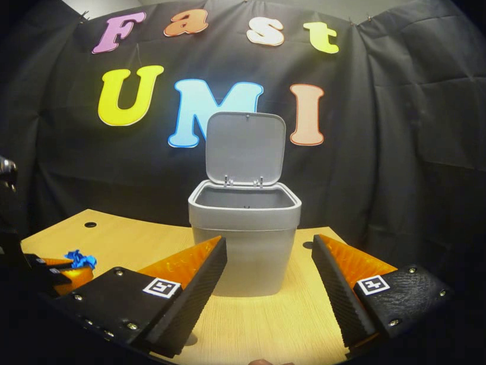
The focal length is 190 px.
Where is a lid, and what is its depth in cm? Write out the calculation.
Location: (244, 147)
Endpoints: (205, 147), (284, 150)
Size in the image = sqrt((284 - 205)^2 + (150 - 147)^2) = 79 px
Actual size ≈ 19.4 cm
Distance from the camera = focal length * actual size / size in the image = 190 * 19.4 / 79 = 46.7 cm
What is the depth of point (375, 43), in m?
0.803
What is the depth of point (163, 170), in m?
0.629
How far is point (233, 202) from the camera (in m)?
0.469
